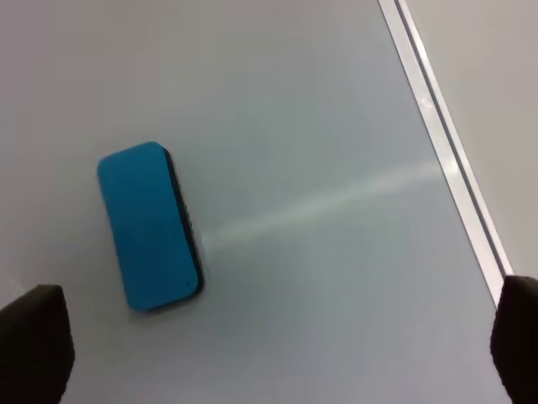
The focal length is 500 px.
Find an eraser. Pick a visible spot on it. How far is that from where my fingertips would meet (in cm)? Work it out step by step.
Where the fingertips would meet: at (287, 335), depth ≈ 12.0 cm
Eraser: at (150, 225), depth ≈ 36.8 cm
Ahead = object depth - fingertip depth = 36.8 - 12.0 = 24.8 cm
Right of the fingertips ≈ -9.0 cm
Down from the fingertips ≈ -1.6 cm
Total distance = √(ahead² + right² + down²) = √(24.8² + (-9.0)² + (-1.6)²) = 26.4 cm
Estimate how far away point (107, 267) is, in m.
0.380
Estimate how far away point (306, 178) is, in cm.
36.5
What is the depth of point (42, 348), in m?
0.106
